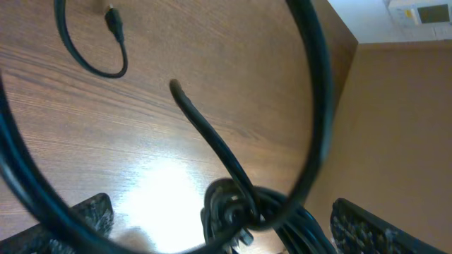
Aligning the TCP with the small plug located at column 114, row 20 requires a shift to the left.
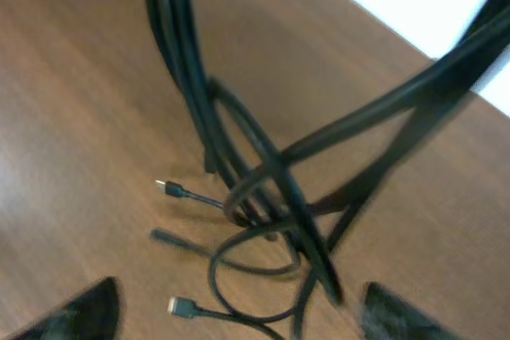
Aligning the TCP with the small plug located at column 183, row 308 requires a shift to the left.
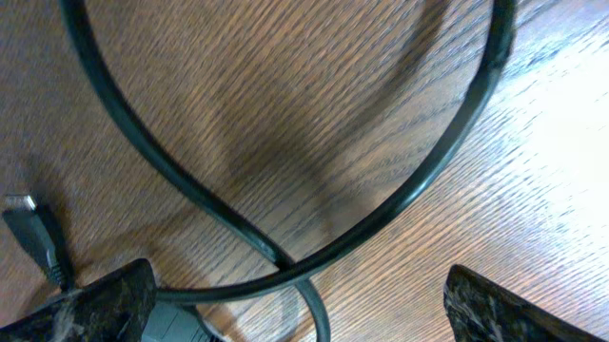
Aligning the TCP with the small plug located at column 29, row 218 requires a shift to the left.
